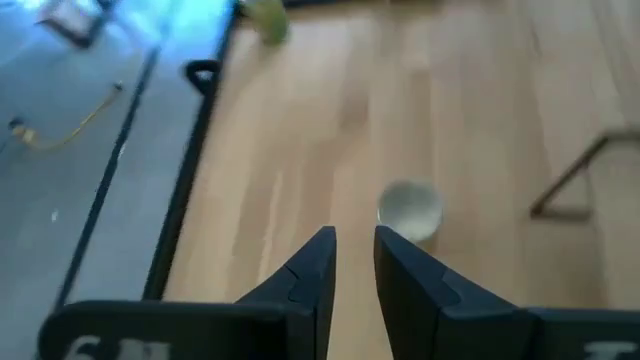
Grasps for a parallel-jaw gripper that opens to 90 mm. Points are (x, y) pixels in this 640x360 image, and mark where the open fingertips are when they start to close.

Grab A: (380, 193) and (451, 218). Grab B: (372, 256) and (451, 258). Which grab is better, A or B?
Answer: A

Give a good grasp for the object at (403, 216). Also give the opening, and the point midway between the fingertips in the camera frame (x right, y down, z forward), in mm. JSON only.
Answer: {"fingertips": [[373, 212], [449, 212]], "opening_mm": 90, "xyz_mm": [106, 35, 395]}

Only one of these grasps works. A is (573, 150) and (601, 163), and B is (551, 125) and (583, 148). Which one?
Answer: A

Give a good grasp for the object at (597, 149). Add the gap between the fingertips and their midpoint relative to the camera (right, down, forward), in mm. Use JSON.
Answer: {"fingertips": [[570, 149], [604, 168]], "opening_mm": 29, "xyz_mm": [229, -21, 278]}

